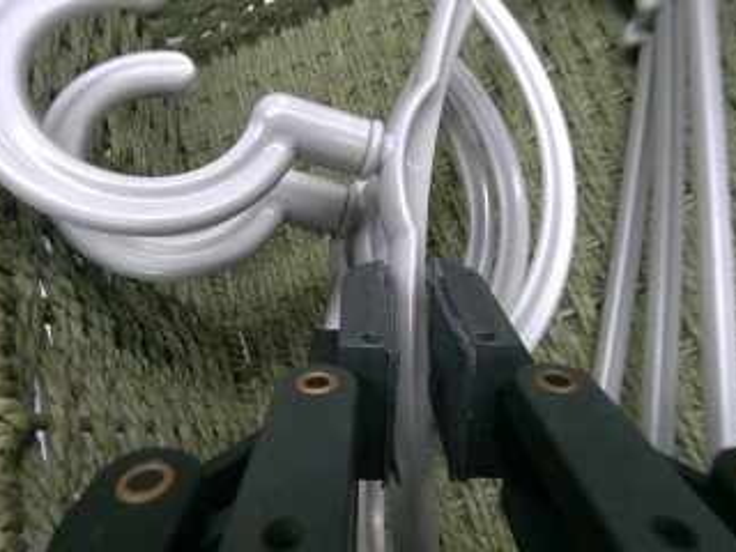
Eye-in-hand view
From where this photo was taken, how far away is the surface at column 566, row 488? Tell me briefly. It's about 0.055m away.
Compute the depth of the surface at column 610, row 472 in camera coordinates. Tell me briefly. Approximately 0.054m.
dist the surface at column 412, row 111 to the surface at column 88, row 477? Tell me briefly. Roughly 0.098m.
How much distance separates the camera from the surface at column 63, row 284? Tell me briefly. The depth is 0.092m.
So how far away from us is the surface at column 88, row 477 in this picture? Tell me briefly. Depth: 0.098m.
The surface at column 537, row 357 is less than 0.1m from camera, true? no
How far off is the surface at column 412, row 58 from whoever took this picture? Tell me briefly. Looks like 0.221m.
